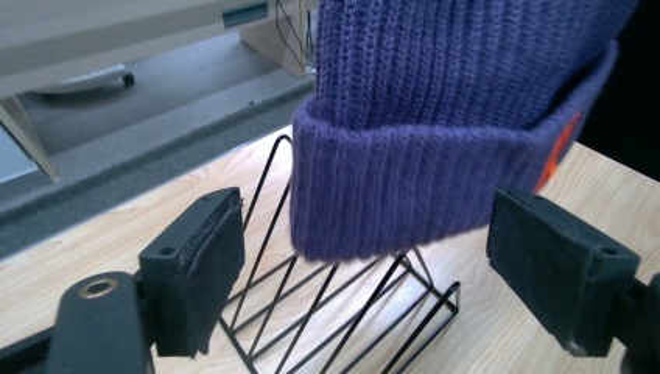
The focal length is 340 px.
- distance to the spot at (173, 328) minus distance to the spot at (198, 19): -1.219 metres
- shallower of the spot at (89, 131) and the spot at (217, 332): the spot at (217, 332)
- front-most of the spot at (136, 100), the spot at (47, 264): the spot at (47, 264)
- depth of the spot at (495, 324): 0.337 metres
